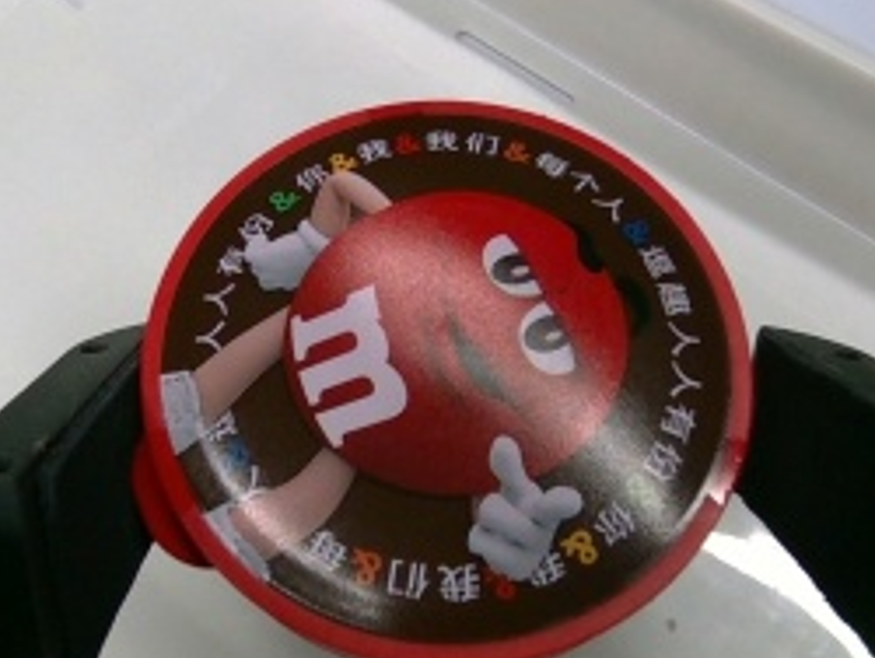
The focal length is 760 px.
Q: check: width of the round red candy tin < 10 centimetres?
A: Yep
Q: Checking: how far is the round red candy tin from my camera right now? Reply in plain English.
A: Estimated at 8.5 centimetres.
